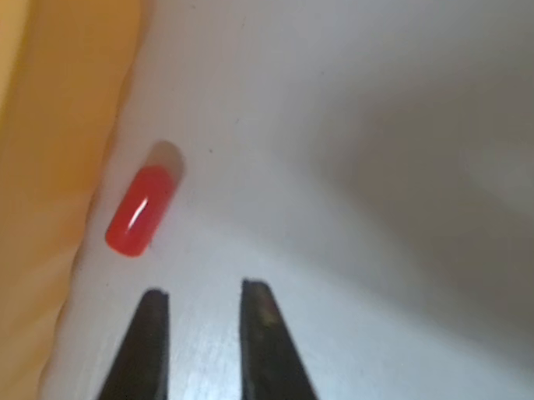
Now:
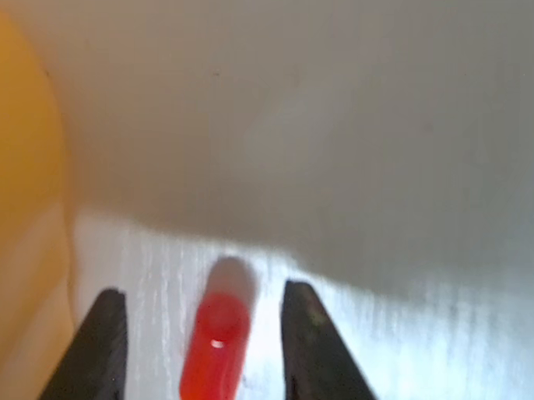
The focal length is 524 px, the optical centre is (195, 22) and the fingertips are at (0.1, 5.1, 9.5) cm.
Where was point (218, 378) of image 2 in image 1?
[139, 229]
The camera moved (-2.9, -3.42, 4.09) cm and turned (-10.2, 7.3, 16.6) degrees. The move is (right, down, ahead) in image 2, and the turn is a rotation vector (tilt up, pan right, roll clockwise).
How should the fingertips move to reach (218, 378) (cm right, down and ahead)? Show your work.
Match in image 1: (139, 229)
Lens distortion: small
Without the rotation = (139, 229) rotated by (10.2, -7.3, -16.6) degrees = (122, 147)
Parallax in y = 147 − 378 = -231 px
Pixels from centre = 147 − 22 = 125 px
Depth = (focal length × move down − pixels from centre × move ahead) / parallax = (524 × (-3.42) − 125 × 4.09) / (-231) = (-1792.08 − 511.25) / (-231) = -2303.33 / (-231) = 10.0 cm
Right of the camera ≈ 0.4 cm
Down from the camera ≈ 6.3 cm
From the fingertips = (right, down, depth) − fingertips = (0.4, 6.3, 10.0) − (0.1, 5.1, 9.5) = (0.3, 1.2, 0.5) cm
Between the fingers? maybe
